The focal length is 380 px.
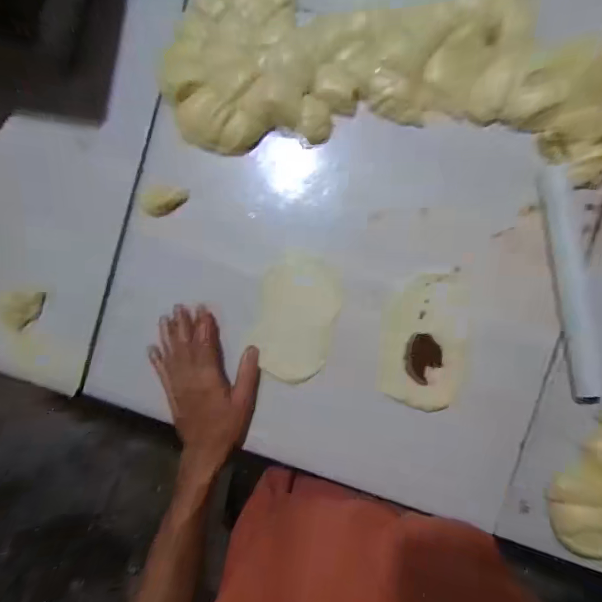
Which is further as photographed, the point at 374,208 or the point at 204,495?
the point at 374,208

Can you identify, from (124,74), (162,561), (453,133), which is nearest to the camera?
(162,561)

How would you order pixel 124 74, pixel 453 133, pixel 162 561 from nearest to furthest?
pixel 162 561 < pixel 453 133 < pixel 124 74

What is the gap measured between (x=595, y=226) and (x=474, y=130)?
6.26 inches

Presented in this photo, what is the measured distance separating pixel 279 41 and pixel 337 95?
0.283ft

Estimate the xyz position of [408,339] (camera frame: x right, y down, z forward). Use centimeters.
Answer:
(11.7, 4.2, 41.0)

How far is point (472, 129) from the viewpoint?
411 millimetres

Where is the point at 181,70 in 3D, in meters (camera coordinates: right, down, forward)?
(-0.133, -0.254, 0.426)

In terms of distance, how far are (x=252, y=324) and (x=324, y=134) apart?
22.7 cm

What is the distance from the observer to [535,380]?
402 millimetres

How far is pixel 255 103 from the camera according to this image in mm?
420

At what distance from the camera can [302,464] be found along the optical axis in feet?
1.39

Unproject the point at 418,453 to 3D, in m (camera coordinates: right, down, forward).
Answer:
(0.137, 0.178, 0.432)

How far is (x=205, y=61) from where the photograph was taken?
42.9 cm

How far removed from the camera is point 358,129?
428mm

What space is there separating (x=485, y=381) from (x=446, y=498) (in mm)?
139

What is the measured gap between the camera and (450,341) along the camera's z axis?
16.21 inches

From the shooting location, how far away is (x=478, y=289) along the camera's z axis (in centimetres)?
43.2

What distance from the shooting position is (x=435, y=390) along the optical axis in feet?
1.32

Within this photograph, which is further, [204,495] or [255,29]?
[255,29]

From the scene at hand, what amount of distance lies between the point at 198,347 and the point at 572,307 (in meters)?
0.40

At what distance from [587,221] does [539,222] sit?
4.8 centimetres

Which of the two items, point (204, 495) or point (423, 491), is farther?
point (423, 491)
